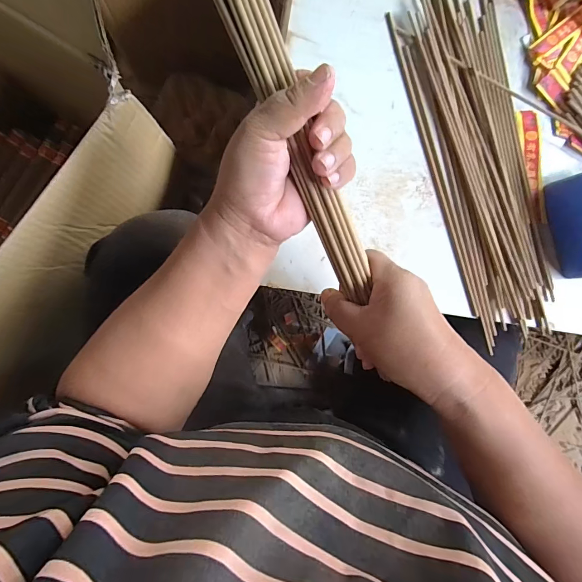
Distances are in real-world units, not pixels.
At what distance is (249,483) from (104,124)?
13.34 inches

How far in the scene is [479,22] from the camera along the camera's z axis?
365 mm

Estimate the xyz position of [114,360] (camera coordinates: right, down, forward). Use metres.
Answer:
(-0.116, 0.045, 0.244)

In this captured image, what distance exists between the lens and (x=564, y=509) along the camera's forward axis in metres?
0.23

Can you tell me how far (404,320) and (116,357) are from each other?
18.9 cm

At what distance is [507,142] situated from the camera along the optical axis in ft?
1.20

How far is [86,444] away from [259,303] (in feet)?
1.78

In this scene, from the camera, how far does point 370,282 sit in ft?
0.82

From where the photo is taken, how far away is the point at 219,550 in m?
0.15

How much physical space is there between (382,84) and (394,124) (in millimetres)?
42

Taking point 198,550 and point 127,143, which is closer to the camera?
point 198,550

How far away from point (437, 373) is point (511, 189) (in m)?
0.24

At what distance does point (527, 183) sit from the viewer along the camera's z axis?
0.37 meters

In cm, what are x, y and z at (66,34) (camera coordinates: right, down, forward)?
(-20.4, -23.4, 31.5)

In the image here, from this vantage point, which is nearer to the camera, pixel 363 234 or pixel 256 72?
pixel 256 72

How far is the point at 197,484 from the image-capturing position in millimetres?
183

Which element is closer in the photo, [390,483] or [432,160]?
[390,483]

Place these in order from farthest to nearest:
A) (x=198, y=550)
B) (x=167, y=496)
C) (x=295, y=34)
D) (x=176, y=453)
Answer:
(x=295, y=34), (x=176, y=453), (x=167, y=496), (x=198, y=550)

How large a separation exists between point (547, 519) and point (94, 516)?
0.25 m

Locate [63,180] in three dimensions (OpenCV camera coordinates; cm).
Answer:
(-21.4, -10.5, 33.5)

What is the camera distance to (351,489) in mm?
207

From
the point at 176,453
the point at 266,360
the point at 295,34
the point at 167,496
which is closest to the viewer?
the point at 167,496

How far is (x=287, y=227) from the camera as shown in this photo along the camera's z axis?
0.773ft
